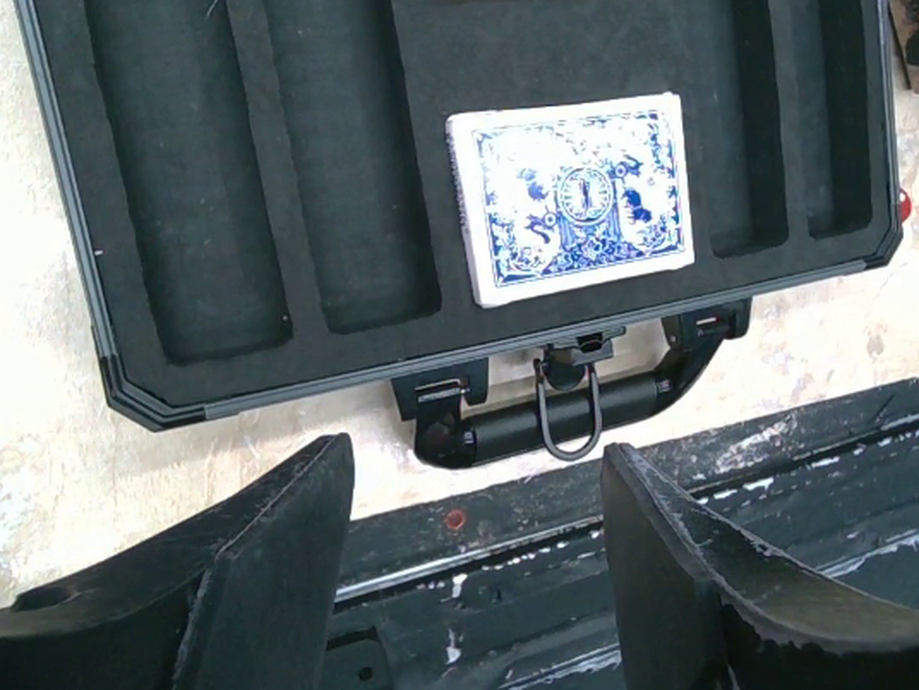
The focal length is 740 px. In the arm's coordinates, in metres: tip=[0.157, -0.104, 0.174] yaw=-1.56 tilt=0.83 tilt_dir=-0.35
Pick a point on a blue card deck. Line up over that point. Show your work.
Blue card deck: pixel (571, 170)
Going straight down, the gripper lands at: (371, 375)
Gap right in the image ≈ 0.072 m
Gap up in the image ≈ 0.072 m
Image right, in the arm's axes = (cos(yaw), sin(yaw)) = (cos(-1.56), sin(-1.56)) = (0.011, -1.000)
Image up, in the arm's axes = (-sin(yaw), cos(yaw)) = (1.000, 0.011)
Move = gap right · image right + gap up · image up = 0.072 · (0.011, -1.000) + 0.072 · (1.000, 0.011) = (0.073, -0.071) m
New position = tip + move = (0.157, -0.104) + (0.073, -0.071) = (0.230, -0.175) m
Length of the move = √(0.073² + (-0.071)²) = 0.102 m
Lined up already (within 0.02 m)? 0.102 ≥ 0.02, so no
